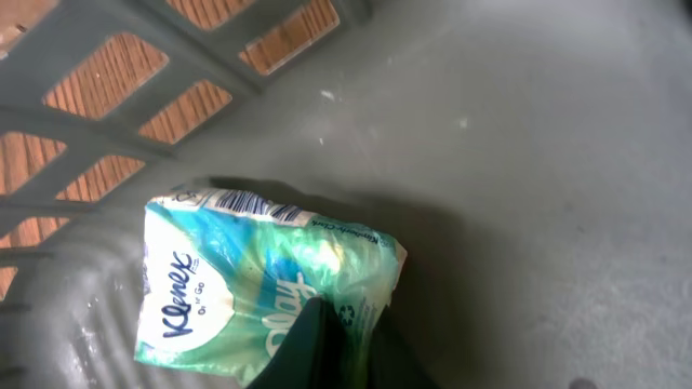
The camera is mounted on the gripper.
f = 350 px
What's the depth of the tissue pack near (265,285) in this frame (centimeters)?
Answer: 9.5
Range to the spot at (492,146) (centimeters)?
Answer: 9.9
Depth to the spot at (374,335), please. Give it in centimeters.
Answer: 7.3
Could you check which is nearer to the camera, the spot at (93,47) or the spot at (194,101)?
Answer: spot at (93,47)
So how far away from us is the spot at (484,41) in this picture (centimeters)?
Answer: 9.9
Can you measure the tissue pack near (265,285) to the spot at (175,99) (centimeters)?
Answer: 5.4
